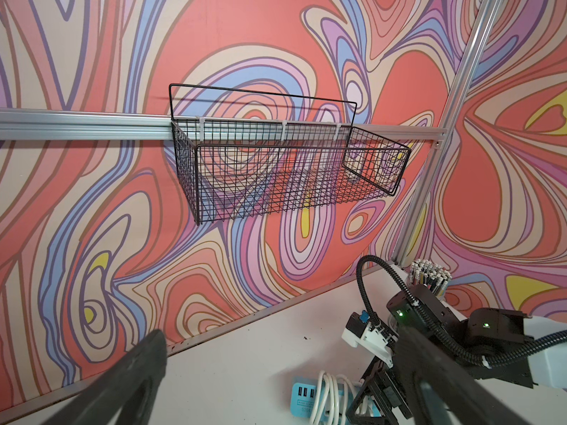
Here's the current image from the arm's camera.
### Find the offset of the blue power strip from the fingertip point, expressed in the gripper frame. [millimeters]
Right 43 mm, then down 385 mm, then forward 190 mm

